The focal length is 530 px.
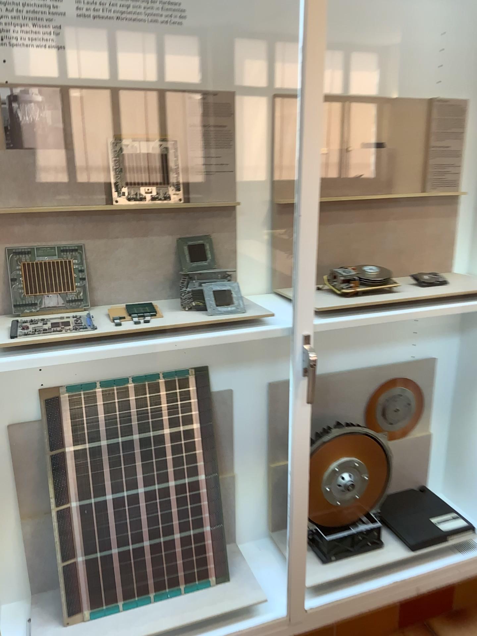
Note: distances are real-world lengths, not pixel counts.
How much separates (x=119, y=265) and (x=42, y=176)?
0.32 metres

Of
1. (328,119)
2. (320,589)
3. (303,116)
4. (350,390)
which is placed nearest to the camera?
(303,116)

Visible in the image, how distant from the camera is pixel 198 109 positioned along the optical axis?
152 centimetres

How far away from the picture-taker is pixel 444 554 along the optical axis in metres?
1.92

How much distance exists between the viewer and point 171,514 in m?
1.71

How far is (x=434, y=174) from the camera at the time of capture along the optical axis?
183cm

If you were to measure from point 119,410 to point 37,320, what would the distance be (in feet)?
1.47

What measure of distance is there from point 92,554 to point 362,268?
1.25 metres

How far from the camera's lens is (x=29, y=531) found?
1.68 metres

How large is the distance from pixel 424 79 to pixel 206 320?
1109 millimetres

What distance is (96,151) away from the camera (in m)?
1.45

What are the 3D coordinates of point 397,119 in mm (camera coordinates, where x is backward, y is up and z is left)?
(-1751, 632, -527)

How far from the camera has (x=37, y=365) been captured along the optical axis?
1303 millimetres

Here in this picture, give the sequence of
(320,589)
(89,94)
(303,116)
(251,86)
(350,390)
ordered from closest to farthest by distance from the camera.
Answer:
1. (303,116)
2. (89,94)
3. (251,86)
4. (320,589)
5. (350,390)

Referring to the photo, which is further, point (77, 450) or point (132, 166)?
point (77, 450)

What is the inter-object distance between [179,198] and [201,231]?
0.62ft

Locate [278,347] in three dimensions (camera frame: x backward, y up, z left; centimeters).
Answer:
(-186, -13, -14)

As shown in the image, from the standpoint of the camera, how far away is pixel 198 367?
175cm

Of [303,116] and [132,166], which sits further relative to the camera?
[132,166]

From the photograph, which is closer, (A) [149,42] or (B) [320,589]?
(A) [149,42]

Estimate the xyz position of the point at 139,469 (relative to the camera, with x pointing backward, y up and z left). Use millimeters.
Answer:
(-1678, -501, 311)

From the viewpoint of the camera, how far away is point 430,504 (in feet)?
6.80

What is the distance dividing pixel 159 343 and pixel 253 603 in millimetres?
964
